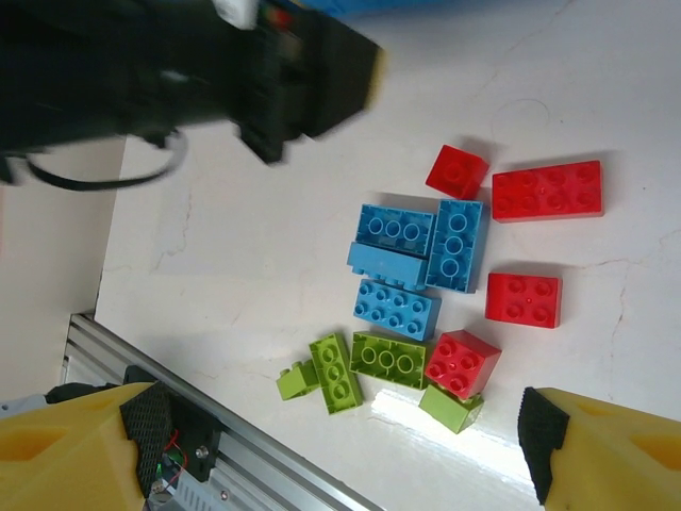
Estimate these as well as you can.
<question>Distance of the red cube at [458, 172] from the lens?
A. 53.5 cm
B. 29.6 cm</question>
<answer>B</answer>
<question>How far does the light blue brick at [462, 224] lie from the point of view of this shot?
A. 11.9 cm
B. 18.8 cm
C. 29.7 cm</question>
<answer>C</answer>
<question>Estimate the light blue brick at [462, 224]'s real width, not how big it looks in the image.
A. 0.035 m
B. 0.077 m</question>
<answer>A</answer>
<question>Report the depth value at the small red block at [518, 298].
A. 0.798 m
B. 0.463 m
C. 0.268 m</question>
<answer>C</answer>
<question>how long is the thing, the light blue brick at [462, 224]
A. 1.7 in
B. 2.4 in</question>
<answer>B</answer>
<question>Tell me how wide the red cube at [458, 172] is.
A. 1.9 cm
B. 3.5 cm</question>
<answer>B</answer>
